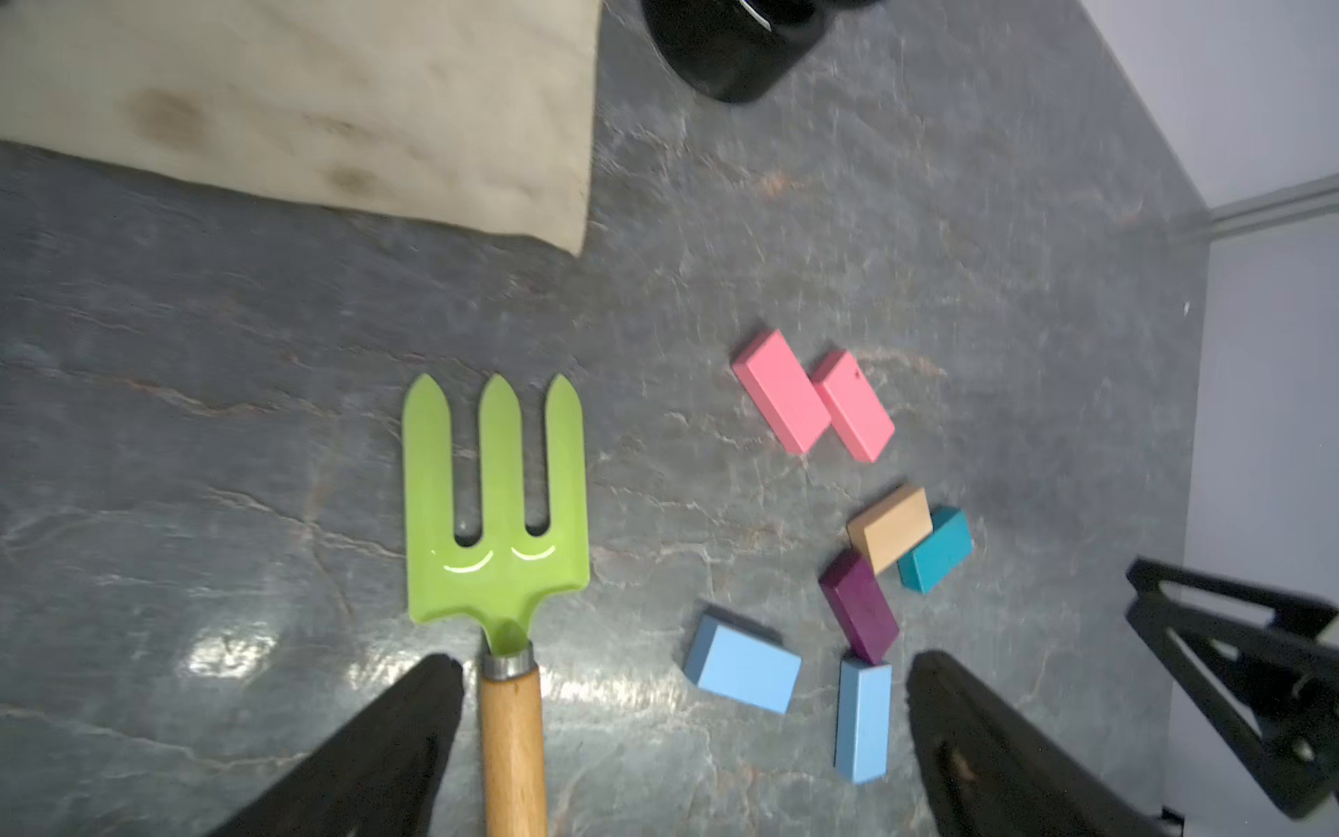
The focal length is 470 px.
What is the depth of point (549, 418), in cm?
20.2
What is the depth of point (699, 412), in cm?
24.3
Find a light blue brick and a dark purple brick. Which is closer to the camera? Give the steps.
Light blue brick: at (736, 664), depth ~ 23.5 cm
Dark purple brick: at (848, 582), depth ~ 27.5 cm
Compare the depths: 23.5 < 27.5
Closer: light blue brick
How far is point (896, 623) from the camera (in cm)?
29.2
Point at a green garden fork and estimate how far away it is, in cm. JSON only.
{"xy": [490, 579], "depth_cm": 18.9}
